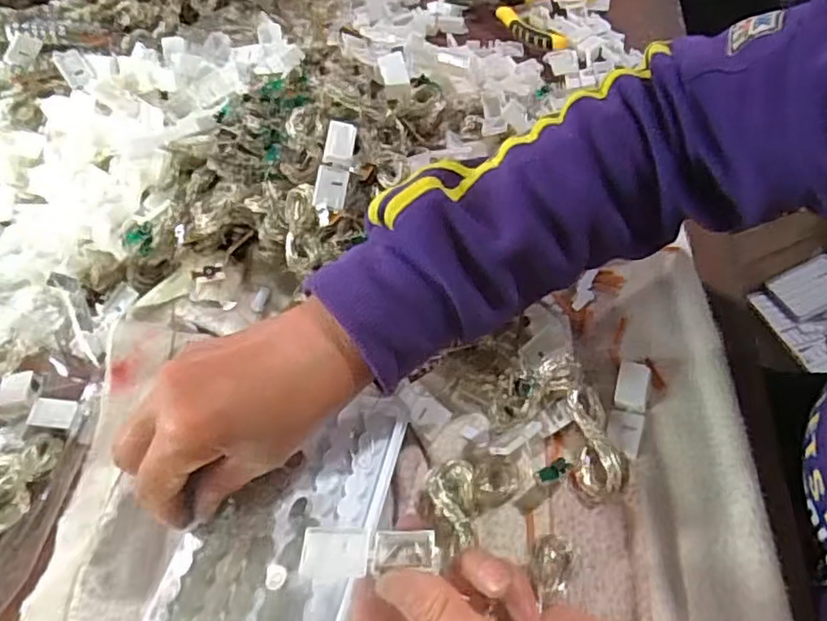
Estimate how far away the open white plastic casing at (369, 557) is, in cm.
27.7
